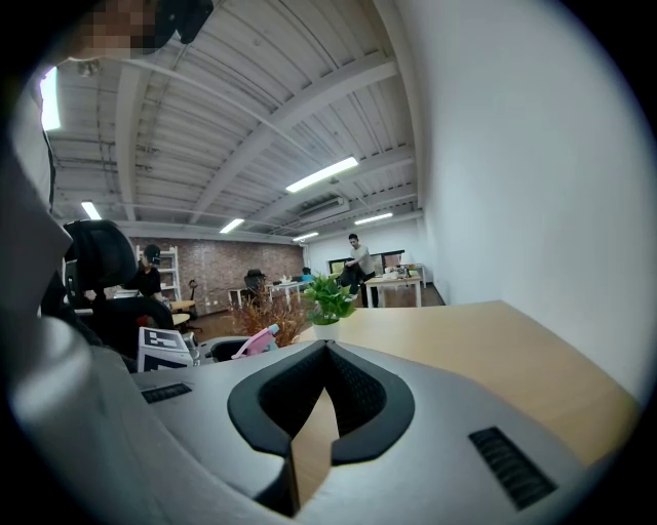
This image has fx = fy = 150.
Next, the distance between pixel x=316, y=224 and pixel x=233, y=215. Answer in feet. Roughly is fine.
9
Which has the larger depth value, pixel x=322, y=126 or pixel x=395, y=217?
pixel x=395, y=217
Guess how far pixel x=316, y=224 is from the lens. Answer in feet. Roughly is fine.
16
State how much farther from the camera pixel x=389, y=206 is than pixel x=253, y=151. Answer in feet. Roughly is fine.
9
how far pixel x=322, y=126 from pixel x=219, y=202
Answer in feet. Roughly is fine.
10
What's the camera depth reading for pixel x=219, y=202 (feet)? Roughly is fine.
11
